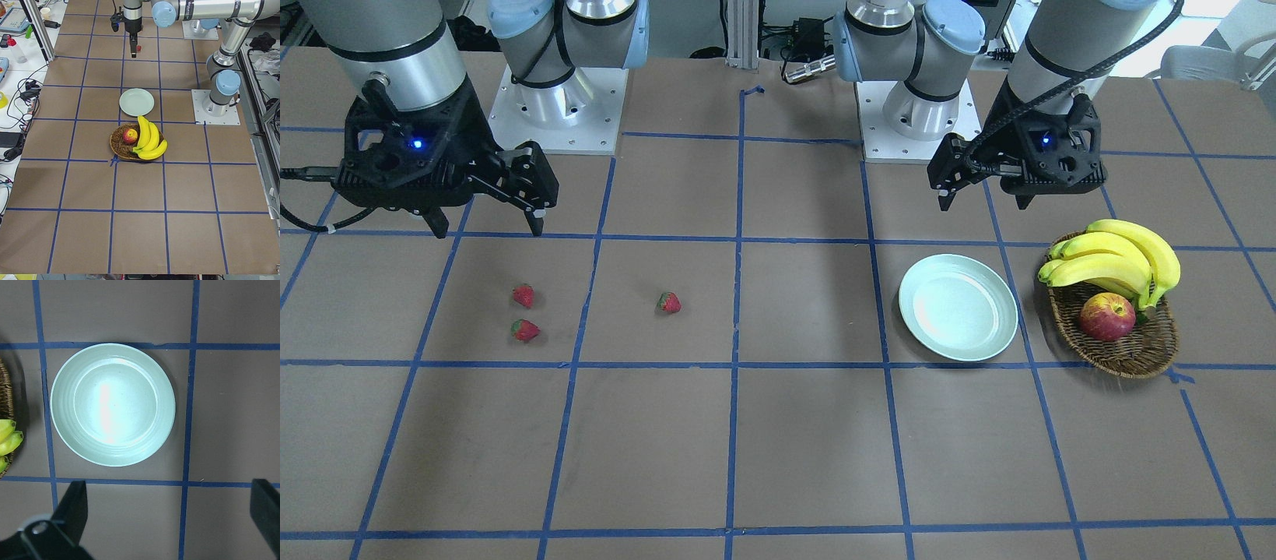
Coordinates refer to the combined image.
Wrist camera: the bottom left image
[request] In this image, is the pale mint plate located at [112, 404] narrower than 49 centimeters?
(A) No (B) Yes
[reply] B
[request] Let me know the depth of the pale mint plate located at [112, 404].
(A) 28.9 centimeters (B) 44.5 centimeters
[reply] B
